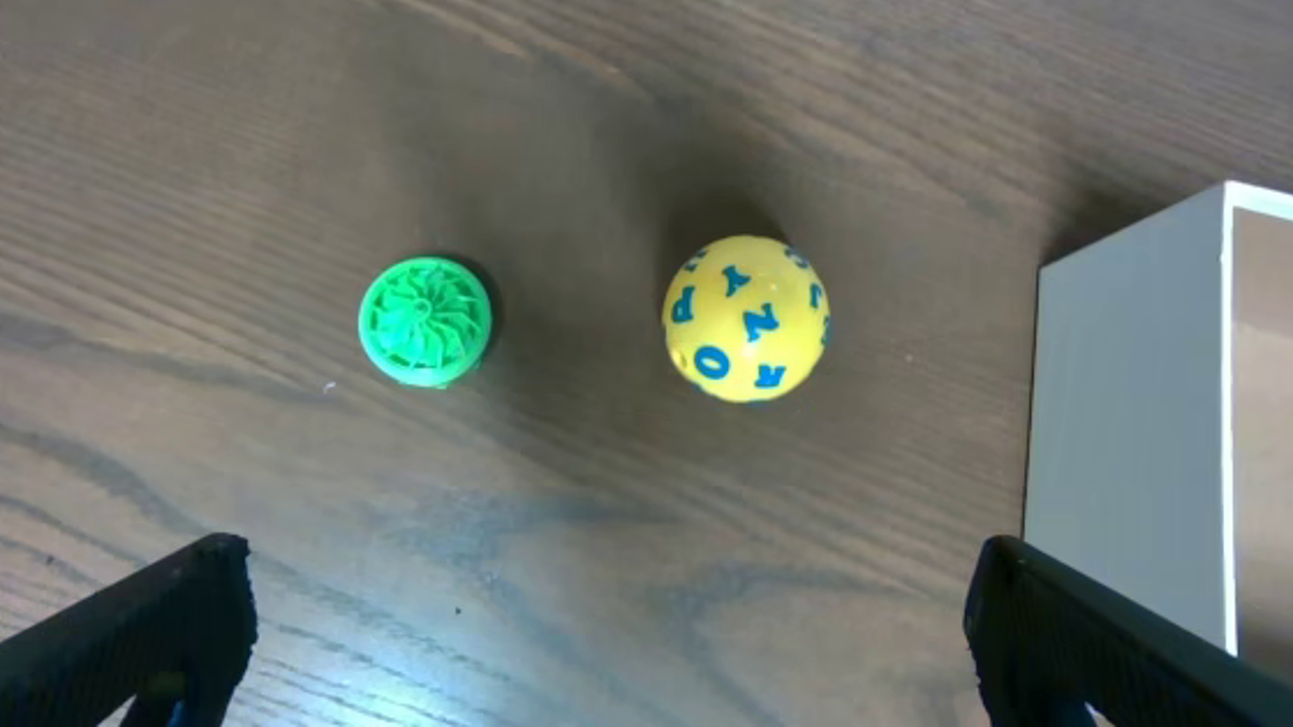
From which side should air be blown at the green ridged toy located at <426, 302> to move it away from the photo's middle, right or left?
Right
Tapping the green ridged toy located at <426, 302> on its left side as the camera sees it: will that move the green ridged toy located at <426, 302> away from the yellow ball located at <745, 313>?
No
